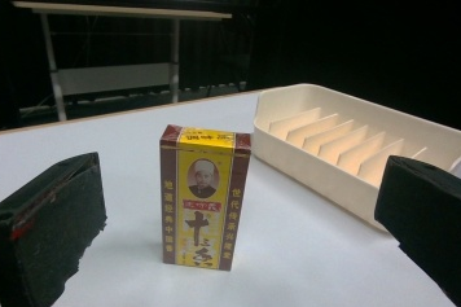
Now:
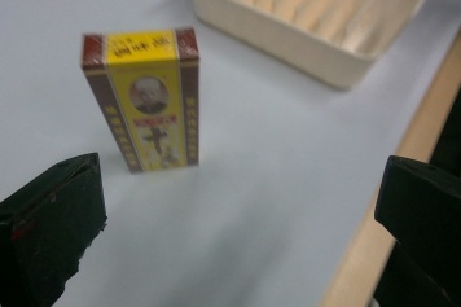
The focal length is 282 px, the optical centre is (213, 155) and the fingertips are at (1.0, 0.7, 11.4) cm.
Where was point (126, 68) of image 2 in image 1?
[192, 148]
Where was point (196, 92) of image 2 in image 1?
[242, 185]
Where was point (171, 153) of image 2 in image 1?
[207, 247]
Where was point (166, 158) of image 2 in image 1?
[200, 252]
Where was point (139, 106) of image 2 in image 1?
[192, 186]
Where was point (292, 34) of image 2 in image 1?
[334, 174]
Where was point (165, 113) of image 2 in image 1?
[211, 199]
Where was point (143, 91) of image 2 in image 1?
[199, 171]
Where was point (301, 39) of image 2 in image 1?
[343, 179]
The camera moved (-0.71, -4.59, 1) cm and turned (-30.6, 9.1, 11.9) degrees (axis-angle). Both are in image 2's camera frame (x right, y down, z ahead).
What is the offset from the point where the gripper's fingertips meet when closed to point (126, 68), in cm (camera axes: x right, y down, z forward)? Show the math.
Same point in image 1: (192, 148)
Lens distortion: small
With the camera's turn undone = (192, 148) rotated by (30.6, -9.1, -11.9) degrees = (118, -12)
Shift in y = -12 - 68 = -80 px
Pixels from centre = -12 - 155 = -167 px
Depth = (focal length * move down - pixels from centre * move ahead) / shift = (282 * (-4.59) - (-167) * 1) / (-80) = (-1294.38 - (-167)) / (-80) = -1127.38 / (-80) = 14.1 cm
Right of the camera = (x - centre x) * depth / focal length = (126 - 213) * 14.1 / 282 = -4.4 cm
Down from the camera = (y - centre y) * depth / focal length = (68 - 155) * 14.1 / 282 = -4.4 cm
From the fingertips = (right, down, depth) - fingertips = (-4.4, -4.4, 14.1) - (1.0, 0.7, 11.4) = (-5.4, -5.1, 2.7) cm
Between the fingers? no
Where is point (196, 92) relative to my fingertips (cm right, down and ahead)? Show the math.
Same point in image 1: (242, 185)
Lens distortion: small
With the camera's turn undone = (242, 185) rotated by (30.6, -9.1, -11.9) degrees = (186, 25)
Shift in y = 25 - 92 = -67 px
Pixels from centre = 25 - 155 = -130 px
Depth = (focal length * move down - pixels from centre * move ahead) / shift = (282 * (-4.59) - (-130) * 1) / (-67) = (-1294.38 - (-130)) / (-67) = -1164.38 / (-67) = 17.4 cm
Right of the camera = (x - centre x) * depth / focal length = (196 - 213) * 17.4 / 282 = -1.0 cm
Down from the camera = (y - centre y) * depth / focal length = (92 - 155) * 17.4 / 282 = -3.9 cm
From the fingertips = (right, down, depth) - fingertips = (-1.0, -3.9, 17.4) - (1.0, 0.7, 11.4) = (-2.0, -4.6, 6.0) cm
Between the fingers? no
